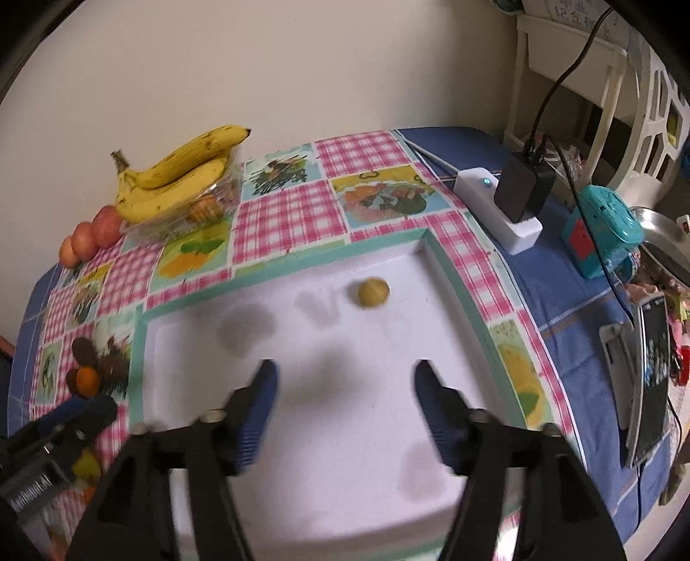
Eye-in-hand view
- Checking: how far is the spot at (202, 147) from my camera right now in m?
= 0.261
- How much farther off is the spot at (444, 350) than the tray near (345, 453) in m?
= 0.029
- Where in the image can you see the small yellow-brown fruit?
= (373, 293)
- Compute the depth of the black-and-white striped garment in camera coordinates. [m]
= Not found.
- Along the viewing direction, how far away is the spot at (467, 258) in m?
= 0.228
